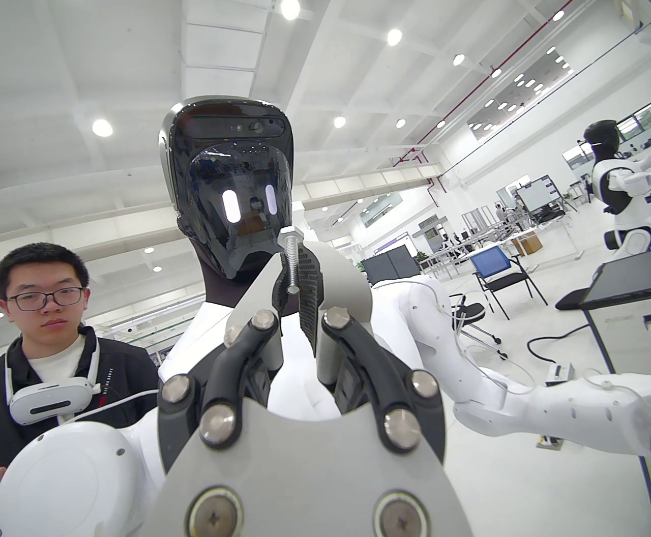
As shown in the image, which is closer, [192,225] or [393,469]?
[393,469]

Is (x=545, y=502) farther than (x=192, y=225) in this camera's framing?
Yes

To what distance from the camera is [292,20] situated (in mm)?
2951

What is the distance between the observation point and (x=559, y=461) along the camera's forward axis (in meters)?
0.962

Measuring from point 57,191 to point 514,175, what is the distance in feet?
27.867

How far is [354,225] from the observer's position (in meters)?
6.665

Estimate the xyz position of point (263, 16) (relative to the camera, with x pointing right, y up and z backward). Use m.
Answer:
(-0.583, 2.892, -2.708)

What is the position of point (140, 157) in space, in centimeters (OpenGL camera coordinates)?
(-261.4, 156.0, -361.1)

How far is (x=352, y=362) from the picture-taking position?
0.077 meters

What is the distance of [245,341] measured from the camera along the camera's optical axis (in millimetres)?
80

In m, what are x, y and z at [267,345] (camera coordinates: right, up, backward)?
(-0.016, -0.029, -0.083)

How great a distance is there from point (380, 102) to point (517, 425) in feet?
18.101

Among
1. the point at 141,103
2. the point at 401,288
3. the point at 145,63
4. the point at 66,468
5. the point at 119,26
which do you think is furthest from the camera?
the point at 141,103

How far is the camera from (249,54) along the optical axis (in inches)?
119.09

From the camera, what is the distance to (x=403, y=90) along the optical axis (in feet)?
14.910

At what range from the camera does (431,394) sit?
6.6 centimetres

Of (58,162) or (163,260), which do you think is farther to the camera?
(163,260)

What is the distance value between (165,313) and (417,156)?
7483 mm

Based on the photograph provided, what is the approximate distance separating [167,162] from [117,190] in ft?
15.580

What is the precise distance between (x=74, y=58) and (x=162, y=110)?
1.008 metres

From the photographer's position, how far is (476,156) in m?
5.883

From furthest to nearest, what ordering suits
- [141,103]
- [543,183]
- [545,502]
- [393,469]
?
1. [543,183]
2. [141,103]
3. [545,502]
4. [393,469]

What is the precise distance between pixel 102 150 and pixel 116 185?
0.589 meters
